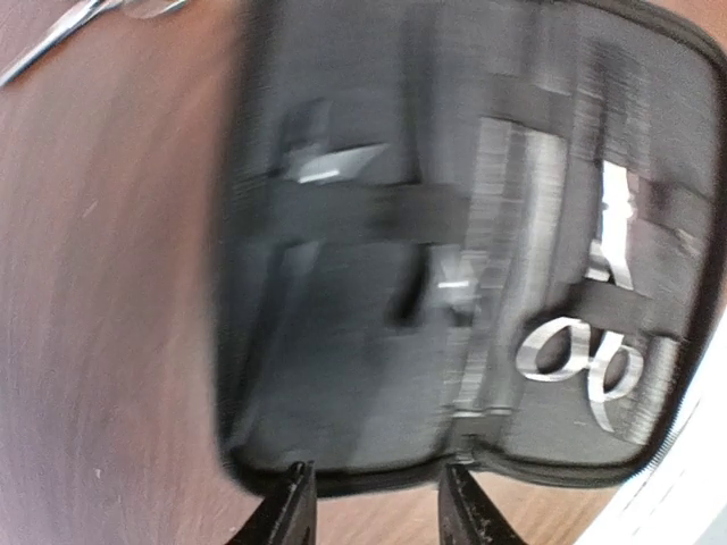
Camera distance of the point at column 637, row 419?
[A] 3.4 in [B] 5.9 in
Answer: B
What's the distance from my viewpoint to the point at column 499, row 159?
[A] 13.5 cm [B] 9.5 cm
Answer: A
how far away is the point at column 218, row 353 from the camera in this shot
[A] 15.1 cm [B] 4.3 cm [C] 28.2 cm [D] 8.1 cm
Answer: A
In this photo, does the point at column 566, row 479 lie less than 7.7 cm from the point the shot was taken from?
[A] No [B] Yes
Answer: A
